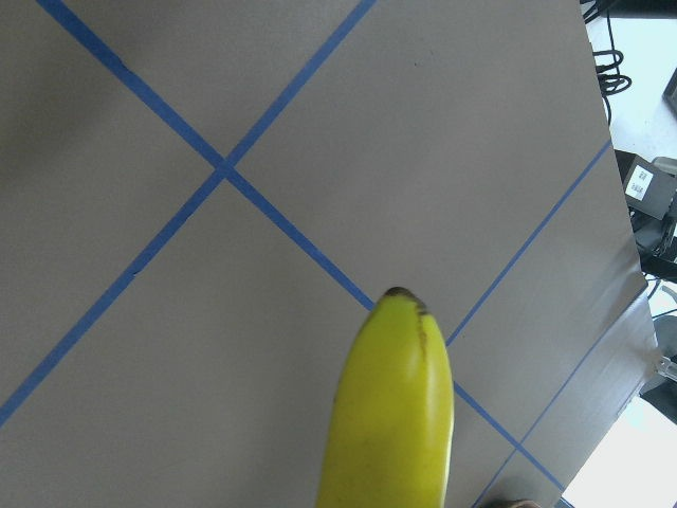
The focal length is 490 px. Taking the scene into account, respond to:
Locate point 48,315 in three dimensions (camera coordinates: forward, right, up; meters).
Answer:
(0.342, -0.203, -0.042)

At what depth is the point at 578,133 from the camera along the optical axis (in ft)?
2.048

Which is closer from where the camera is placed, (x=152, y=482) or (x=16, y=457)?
(x=16, y=457)

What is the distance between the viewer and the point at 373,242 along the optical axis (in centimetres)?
49.5

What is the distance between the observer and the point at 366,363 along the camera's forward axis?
14.7 centimetres

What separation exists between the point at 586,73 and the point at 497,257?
24.3cm

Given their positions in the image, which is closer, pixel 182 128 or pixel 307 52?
pixel 182 128

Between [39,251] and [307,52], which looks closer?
[39,251]

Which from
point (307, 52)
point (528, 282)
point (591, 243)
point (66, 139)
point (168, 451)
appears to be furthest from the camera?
point (591, 243)

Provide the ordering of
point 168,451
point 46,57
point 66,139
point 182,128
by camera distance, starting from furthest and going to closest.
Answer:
1. point 168,451
2. point 182,128
3. point 66,139
4. point 46,57

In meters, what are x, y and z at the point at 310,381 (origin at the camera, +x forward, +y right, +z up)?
(0.518, -0.030, -0.132)

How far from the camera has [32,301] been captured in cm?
33.2

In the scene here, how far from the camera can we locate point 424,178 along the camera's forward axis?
50.0 centimetres

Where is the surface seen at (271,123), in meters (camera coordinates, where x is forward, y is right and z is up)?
(0.382, -0.052, 0.103)

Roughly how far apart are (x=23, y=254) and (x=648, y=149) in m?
1.035

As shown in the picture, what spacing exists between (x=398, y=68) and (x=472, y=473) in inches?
27.18

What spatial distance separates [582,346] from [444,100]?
0.623 m

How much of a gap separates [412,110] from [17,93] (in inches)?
12.24

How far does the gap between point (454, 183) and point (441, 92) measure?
10.1cm

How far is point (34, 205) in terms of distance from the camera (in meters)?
0.312

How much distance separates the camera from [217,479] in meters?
0.496

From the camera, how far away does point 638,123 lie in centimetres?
87.9

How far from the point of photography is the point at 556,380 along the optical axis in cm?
88.4
